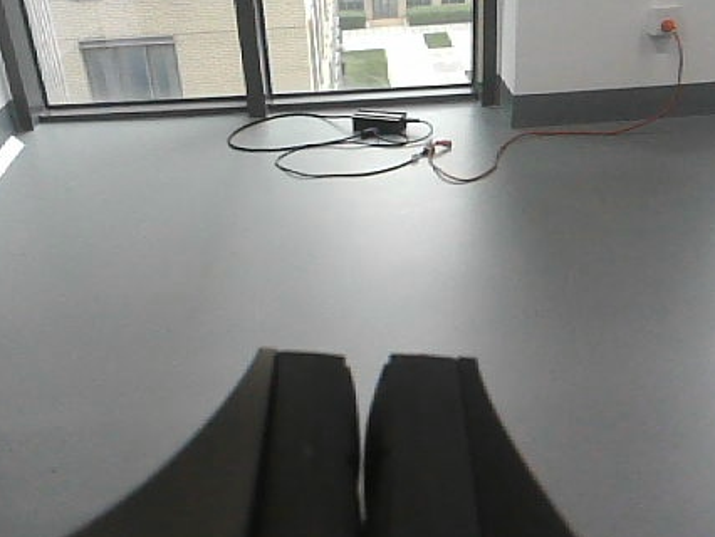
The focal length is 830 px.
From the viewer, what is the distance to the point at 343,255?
6.672ft

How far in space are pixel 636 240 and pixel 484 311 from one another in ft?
1.68

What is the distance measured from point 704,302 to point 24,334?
4.802 ft

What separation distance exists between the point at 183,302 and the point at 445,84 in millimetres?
1608

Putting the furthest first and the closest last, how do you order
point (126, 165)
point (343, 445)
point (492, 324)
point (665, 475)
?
point (126, 165), point (492, 324), point (665, 475), point (343, 445)

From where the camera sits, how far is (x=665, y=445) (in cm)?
141.9

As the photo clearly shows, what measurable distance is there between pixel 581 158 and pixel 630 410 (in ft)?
3.83

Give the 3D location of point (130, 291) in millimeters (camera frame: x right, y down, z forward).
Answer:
(-540, 54, 1965)

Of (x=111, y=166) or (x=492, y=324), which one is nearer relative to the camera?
(x=492, y=324)

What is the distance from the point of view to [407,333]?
1702mm

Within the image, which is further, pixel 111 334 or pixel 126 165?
pixel 126 165

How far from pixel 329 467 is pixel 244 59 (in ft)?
10.02

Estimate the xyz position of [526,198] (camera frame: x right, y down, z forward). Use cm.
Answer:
(45.7, -19.0, 225.2)

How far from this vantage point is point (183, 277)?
6.626 feet

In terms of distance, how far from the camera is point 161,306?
6.234 ft

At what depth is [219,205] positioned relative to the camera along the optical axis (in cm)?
233.7

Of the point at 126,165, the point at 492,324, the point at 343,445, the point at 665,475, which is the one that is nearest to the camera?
the point at 343,445

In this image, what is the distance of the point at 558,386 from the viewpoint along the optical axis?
5.111 ft

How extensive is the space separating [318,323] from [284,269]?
0.964 ft

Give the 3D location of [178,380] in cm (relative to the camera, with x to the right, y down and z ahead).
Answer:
(-35.0, 21.8, 162.8)

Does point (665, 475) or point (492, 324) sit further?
point (492, 324)

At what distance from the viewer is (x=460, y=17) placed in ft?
10.17

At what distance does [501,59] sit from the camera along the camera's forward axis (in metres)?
2.98
